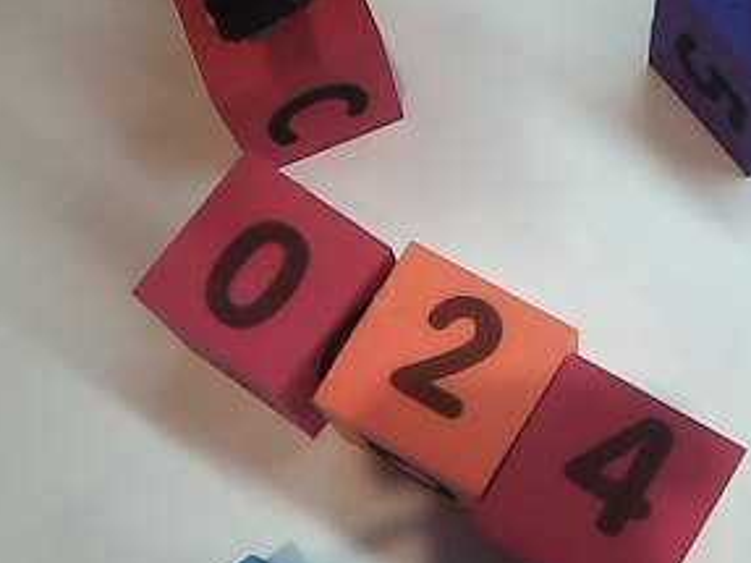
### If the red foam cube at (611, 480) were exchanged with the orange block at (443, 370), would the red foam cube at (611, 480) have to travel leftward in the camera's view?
Yes

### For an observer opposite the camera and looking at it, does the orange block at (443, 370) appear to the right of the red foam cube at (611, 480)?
Yes

